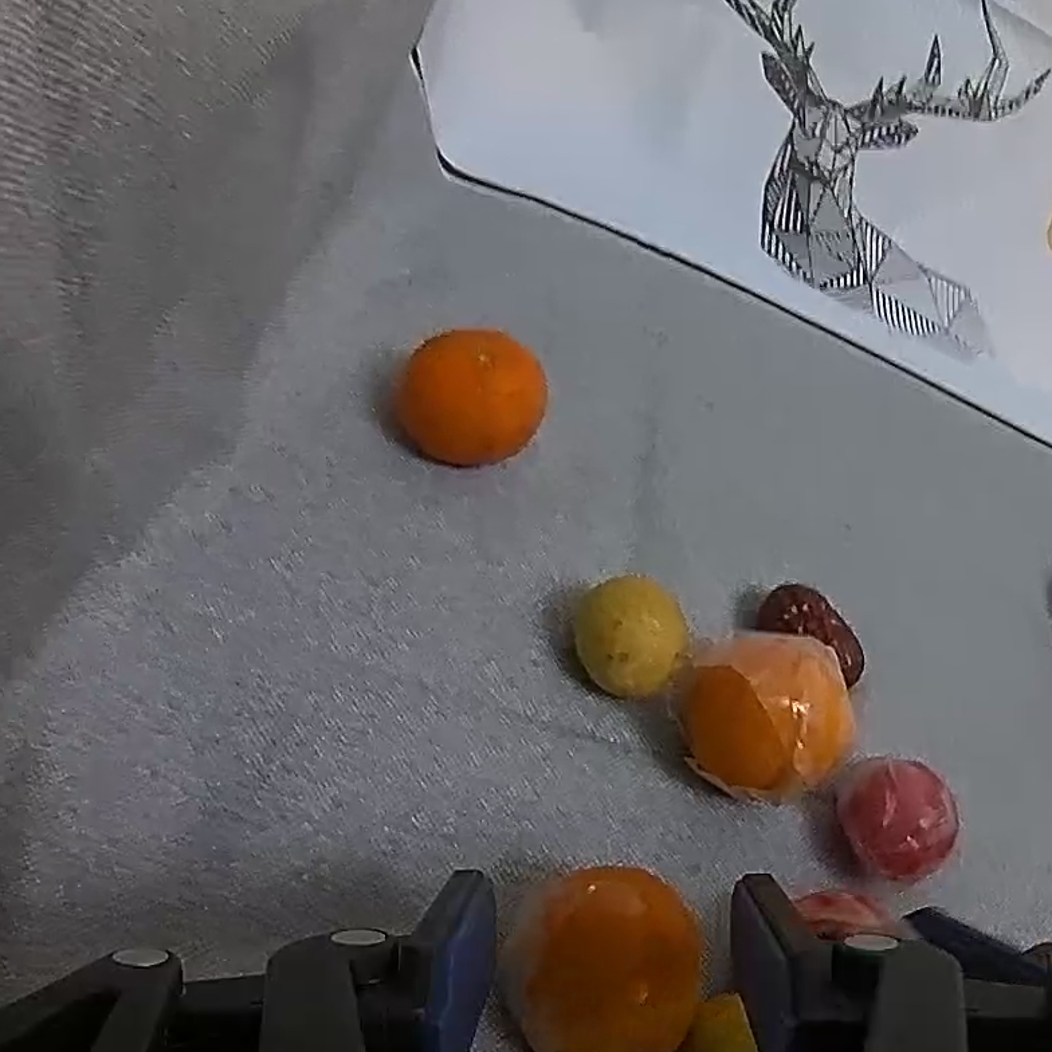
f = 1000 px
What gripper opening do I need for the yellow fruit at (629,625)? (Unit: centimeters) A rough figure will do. 3 cm.
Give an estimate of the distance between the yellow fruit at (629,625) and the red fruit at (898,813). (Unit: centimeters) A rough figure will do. 8 cm.
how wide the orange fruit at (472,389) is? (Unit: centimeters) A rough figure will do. 4 cm.
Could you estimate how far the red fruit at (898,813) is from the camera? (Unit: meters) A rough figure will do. 0.23 m.
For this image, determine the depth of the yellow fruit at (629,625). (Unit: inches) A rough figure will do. 9 in.
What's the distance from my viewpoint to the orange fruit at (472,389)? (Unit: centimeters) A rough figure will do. 24 cm.
